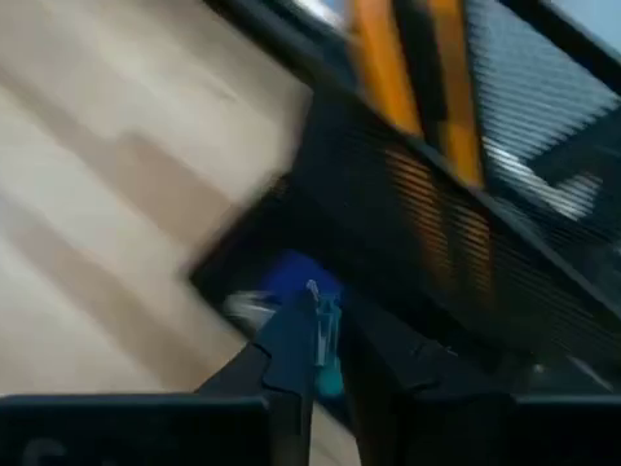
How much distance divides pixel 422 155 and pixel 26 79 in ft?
0.582

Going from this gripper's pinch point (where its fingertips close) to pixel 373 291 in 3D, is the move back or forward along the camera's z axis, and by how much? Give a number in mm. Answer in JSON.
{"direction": "forward", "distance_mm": 72}

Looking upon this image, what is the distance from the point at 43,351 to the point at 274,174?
0.118 metres

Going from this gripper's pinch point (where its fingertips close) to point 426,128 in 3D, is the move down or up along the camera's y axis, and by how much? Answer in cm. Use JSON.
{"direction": "up", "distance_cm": 4.6}

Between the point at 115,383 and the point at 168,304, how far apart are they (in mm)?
35

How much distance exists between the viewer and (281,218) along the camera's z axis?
183mm

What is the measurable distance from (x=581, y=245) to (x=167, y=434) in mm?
210

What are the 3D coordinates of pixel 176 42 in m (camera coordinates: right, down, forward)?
(-0.065, -0.092, 0.198)

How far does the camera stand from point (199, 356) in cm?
16.6

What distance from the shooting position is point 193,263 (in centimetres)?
17.4

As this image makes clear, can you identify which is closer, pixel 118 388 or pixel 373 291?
pixel 118 388

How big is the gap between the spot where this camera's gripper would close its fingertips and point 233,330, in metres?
0.075

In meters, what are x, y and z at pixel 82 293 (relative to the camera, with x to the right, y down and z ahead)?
(-0.092, 0.024, 0.163)

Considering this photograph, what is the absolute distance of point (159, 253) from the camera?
0.566 feet

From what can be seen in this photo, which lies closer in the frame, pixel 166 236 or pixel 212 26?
pixel 166 236

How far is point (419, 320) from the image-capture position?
0.591 ft

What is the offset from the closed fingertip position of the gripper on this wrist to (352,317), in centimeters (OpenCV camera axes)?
(0.3, -0.1, -2.3)

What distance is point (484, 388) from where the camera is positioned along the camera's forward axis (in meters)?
0.057

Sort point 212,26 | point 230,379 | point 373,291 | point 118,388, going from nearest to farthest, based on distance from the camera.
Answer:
1. point 230,379
2. point 118,388
3. point 373,291
4. point 212,26

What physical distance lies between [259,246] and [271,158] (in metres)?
0.042

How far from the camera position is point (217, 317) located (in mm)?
171

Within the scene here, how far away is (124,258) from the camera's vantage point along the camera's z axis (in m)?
0.169

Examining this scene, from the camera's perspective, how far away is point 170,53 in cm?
19.5

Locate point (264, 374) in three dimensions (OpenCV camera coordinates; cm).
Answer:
(-0.7, 2.1, 6.1)

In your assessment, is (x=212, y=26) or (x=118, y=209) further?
(x=212, y=26)

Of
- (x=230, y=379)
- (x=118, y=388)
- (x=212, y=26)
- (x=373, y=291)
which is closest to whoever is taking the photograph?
(x=230, y=379)

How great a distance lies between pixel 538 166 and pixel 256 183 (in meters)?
0.131
